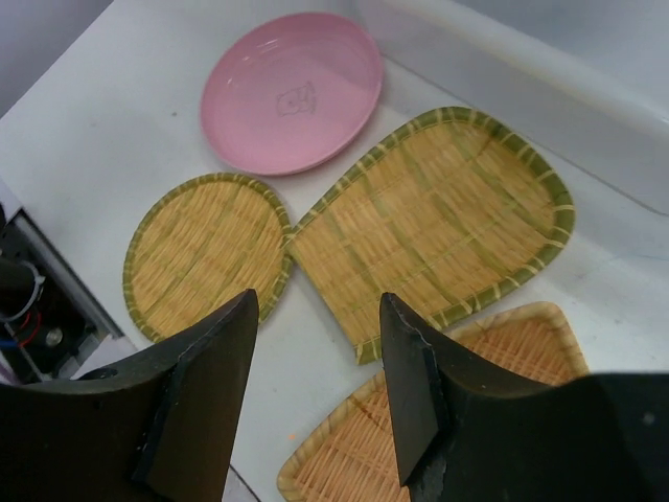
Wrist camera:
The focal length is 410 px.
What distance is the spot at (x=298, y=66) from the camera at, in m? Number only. 0.458
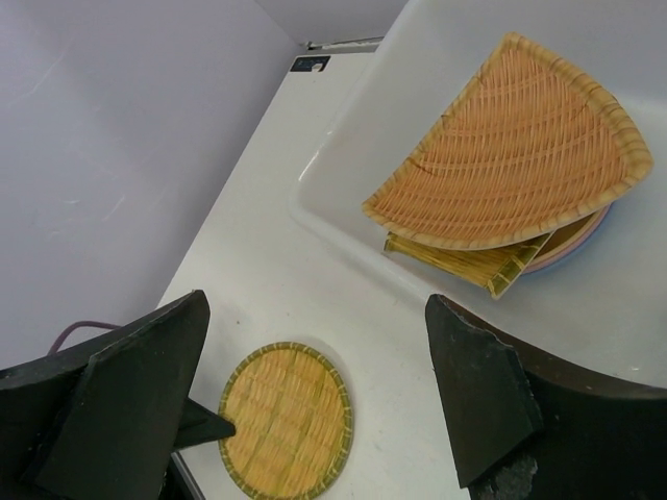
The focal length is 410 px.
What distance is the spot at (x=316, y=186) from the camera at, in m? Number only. 0.465
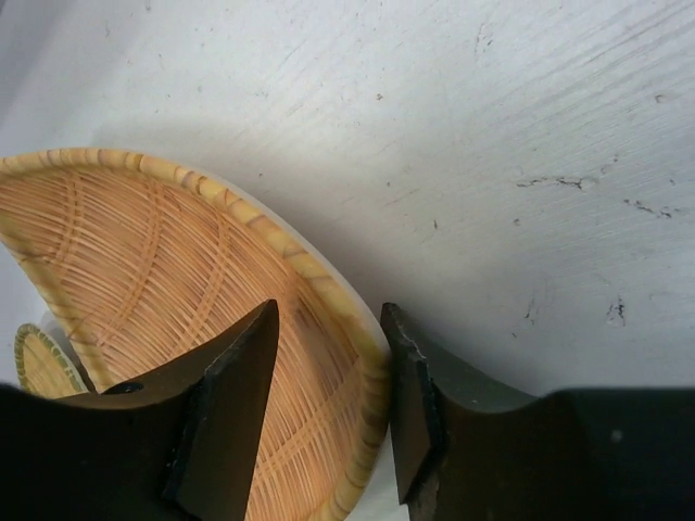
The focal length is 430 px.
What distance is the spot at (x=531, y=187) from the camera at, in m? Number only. 0.110
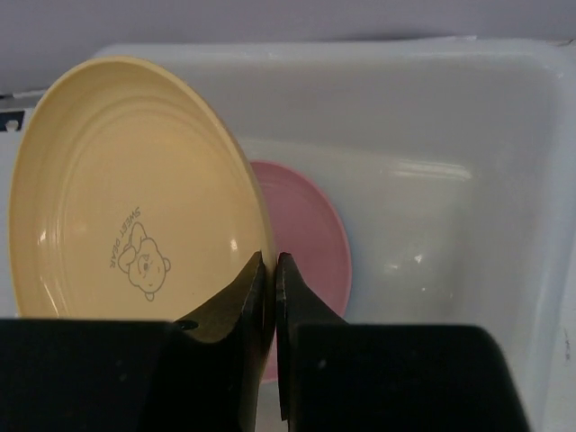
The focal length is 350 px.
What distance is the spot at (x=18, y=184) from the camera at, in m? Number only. 0.207
